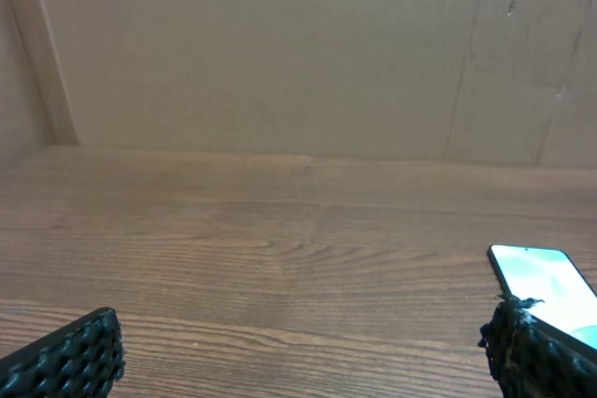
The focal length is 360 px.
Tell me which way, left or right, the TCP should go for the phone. right
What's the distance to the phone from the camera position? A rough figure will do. 35 cm
